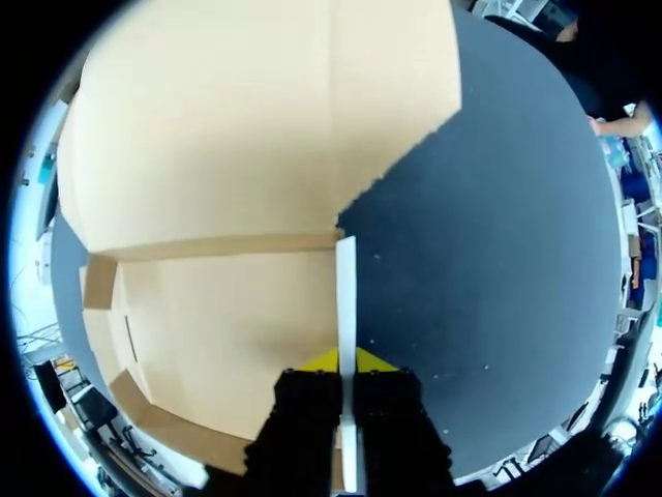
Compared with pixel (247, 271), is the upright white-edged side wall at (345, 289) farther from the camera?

no

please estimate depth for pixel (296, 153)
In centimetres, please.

11.1 centimetres

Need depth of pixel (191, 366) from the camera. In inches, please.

4.3 inches

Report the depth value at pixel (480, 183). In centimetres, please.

11.5 centimetres

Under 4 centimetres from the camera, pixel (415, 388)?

no

